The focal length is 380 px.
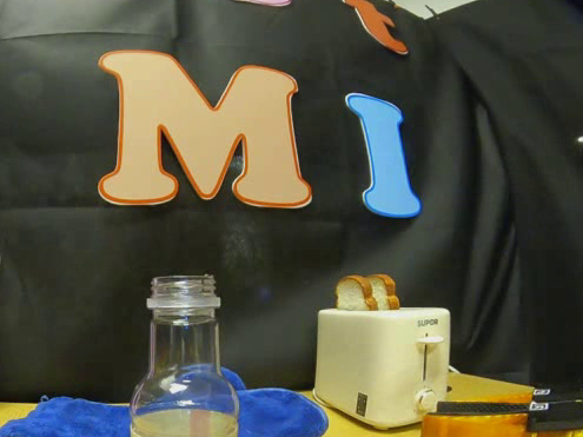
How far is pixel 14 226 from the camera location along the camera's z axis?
45.4 centimetres

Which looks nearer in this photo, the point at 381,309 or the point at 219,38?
the point at 381,309

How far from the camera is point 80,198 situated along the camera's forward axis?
506 mm

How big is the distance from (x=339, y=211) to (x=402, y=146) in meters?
0.241

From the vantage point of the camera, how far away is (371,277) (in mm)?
545

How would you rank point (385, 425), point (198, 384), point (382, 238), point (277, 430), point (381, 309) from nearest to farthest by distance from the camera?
point (198, 384)
point (277, 430)
point (385, 425)
point (381, 309)
point (382, 238)

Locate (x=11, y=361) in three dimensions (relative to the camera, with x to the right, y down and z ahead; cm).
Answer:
(-40.9, 23.1, 40.6)

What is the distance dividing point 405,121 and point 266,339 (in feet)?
1.967

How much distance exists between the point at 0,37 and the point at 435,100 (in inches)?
36.95

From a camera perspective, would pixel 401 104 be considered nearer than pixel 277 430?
No

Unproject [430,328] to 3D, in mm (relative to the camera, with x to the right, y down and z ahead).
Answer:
(182, 136, 434)

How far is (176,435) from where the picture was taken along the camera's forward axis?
136 millimetres

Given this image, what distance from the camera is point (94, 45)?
1.868 feet

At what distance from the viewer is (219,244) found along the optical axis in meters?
0.599

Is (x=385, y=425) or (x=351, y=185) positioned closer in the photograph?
(x=385, y=425)

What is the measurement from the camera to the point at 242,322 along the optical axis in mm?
587

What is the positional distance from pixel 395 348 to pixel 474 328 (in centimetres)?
47.6

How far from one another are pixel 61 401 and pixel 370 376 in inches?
15.33

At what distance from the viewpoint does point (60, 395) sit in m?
0.430

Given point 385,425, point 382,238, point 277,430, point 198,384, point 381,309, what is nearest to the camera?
point 198,384

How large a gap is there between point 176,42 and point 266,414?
2.432 feet

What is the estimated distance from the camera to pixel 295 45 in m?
0.778

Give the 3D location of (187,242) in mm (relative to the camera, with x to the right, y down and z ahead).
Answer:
(-162, 41, 578)
